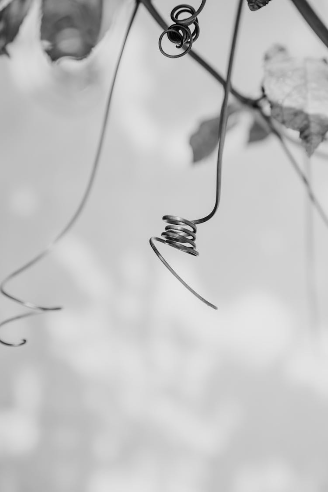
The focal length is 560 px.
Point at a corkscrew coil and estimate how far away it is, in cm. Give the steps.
Position in the image: (179, 241)
Edges: (168, 215), (213, 308)
Size in pixels = √((213 - 168)² + (308 - 215)²) = 103 px
Actual size ≈ 3.0 cm
Depth = focal length · actual size / size in pixels = 560 · 3.0 / 103 = 16.3 cm
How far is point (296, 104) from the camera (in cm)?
17.0
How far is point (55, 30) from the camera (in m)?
0.187
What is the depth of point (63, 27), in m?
0.186
